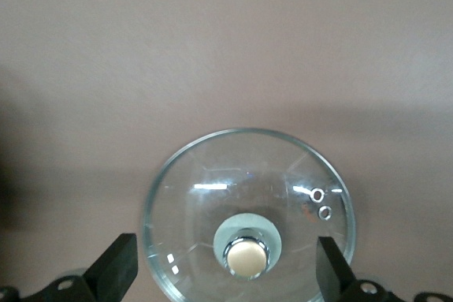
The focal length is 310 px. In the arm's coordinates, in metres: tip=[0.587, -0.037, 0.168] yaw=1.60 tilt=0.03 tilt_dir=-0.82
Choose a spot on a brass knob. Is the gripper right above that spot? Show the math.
Brass knob: pixel (248, 255)
Where the gripper would land: (240, 177)
Gap right in the picture ≈ 0.007 m
Gap up in the picture ≈ -0.059 m
Picture right, in the arm's axes = (cos(yaw), sin(yaw)) = (cos(1.60), sin(1.60)) = (-0.029, 1.000)
Picture up, in the arm's axes = (-sin(yaw), cos(yaw)) = (-1.000, -0.029)
Move = gap right × picture right + gap up × picture up = 0.007 × (-0.029, 1.000) + (-0.059) × (-1.000, -0.029) = (0.059, 0.009) m
Goal = tip + move = (0.587, -0.037) + (0.059, 0.009) = (0.646, -0.028) m
Length of the move = √(0.059² + 0.009²) = 0.060 m
Lined up (within 0.02 m)? 0.060 ≥ 0.02, so no
